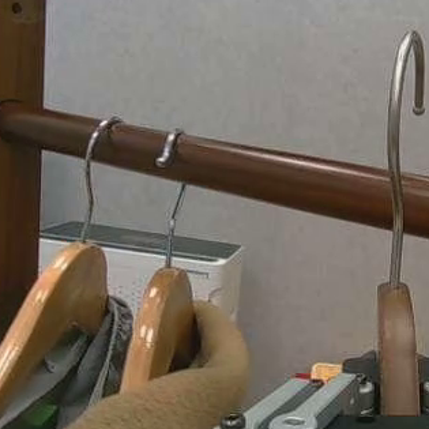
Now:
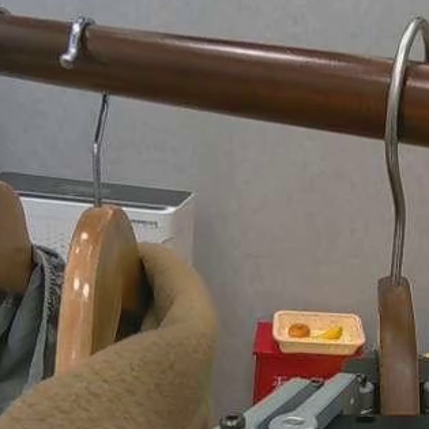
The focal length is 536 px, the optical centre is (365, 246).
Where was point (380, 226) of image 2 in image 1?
[419, 284]
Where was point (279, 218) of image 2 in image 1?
[322, 272]
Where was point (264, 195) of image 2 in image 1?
[309, 250]
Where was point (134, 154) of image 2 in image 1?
[190, 208]
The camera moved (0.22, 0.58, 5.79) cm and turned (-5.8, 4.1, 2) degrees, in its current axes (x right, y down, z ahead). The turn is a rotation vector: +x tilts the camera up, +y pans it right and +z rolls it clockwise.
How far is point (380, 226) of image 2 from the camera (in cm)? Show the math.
In image 1: (419, 284)
Lens distortion: small
Without the rotation = (419, 284) rotated by (5.8, -4.1, -2) degrees = (381, 228)
Disparity in y = 228 - 226 = 2 px, too small to triangulate
Estimated depth ~ 182.0 cm
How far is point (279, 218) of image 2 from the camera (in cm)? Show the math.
In image 1: (322, 272)
Lens distortion: small
Without the rotation = (322, 272) rotated by (5.8, -4.1, -2) degrees = (283, 220)
Disparity in x = 283 - 279 = 4 px, too small to triangulate
Estimated depth ~ 178.0 cm
